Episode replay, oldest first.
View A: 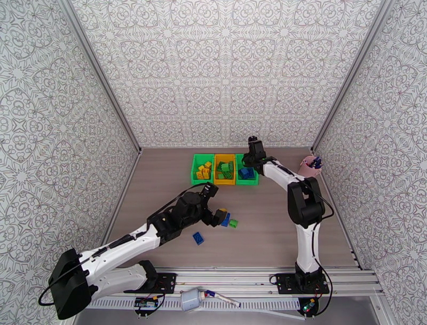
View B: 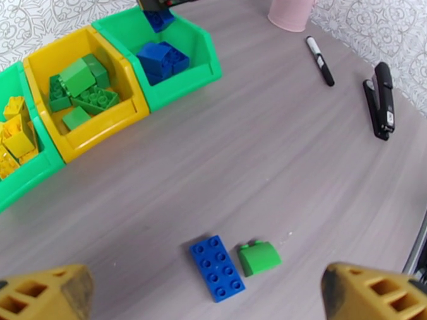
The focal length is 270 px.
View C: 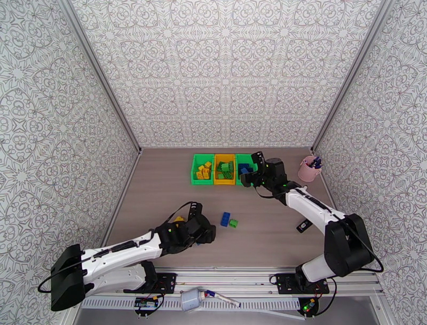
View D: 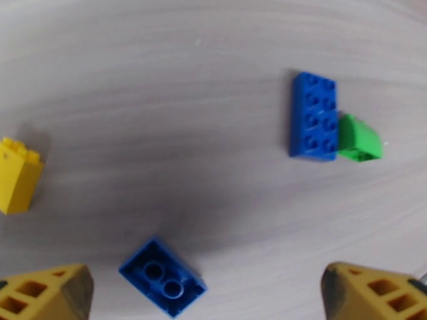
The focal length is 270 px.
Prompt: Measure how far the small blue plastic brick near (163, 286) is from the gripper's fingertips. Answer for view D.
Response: 6.9 cm

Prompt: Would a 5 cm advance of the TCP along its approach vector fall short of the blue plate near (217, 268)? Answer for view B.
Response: yes

